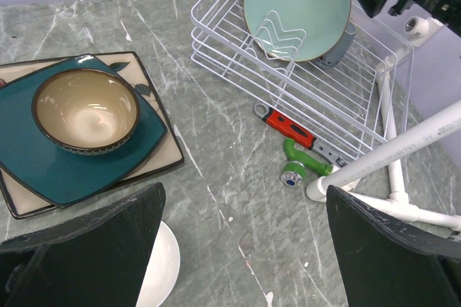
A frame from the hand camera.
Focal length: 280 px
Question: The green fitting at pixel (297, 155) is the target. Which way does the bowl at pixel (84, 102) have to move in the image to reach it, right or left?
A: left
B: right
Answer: B

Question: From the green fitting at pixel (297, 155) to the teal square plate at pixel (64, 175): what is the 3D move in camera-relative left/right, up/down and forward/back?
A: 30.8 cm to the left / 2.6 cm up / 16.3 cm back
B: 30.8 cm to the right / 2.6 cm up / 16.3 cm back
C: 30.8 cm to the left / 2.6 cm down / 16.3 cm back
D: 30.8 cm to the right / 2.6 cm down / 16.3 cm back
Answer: C

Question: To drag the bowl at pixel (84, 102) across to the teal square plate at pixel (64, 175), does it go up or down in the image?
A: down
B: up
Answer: A

